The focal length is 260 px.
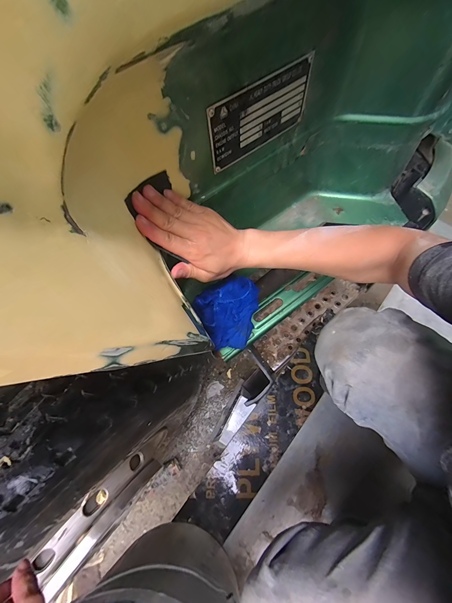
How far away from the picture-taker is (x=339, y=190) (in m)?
0.565

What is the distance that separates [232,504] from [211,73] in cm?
74.3

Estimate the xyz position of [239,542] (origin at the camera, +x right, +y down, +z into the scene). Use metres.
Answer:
(0.028, 0.511, 0.554)

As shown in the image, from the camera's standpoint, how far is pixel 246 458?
1.993ft

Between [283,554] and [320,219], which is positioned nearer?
[283,554]

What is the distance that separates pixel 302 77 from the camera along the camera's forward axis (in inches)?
13.09

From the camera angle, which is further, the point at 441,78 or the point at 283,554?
the point at 441,78

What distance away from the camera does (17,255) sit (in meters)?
0.147

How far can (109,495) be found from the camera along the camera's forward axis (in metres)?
0.669

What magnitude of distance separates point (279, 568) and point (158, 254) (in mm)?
373

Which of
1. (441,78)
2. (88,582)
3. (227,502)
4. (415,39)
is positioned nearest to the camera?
(415,39)

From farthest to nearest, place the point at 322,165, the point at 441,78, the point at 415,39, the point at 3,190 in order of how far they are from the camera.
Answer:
the point at 322,165 > the point at 441,78 > the point at 415,39 > the point at 3,190

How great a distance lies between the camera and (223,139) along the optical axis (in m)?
0.327

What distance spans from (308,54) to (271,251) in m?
0.236

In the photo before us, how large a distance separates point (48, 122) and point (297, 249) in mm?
311

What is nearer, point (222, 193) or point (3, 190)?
point (3, 190)

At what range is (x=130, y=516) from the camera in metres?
1.172

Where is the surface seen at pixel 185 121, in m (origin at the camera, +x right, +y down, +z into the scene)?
(-0.043, -0.192, 0.279)

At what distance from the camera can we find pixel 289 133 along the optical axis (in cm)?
39.7

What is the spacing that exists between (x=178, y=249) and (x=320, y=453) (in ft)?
1.899

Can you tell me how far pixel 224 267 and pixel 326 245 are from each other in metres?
0.145

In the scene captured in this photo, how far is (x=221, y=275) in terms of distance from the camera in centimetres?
38.3

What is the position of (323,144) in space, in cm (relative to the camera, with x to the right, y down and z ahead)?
(17.6, -28.4, 47.3)
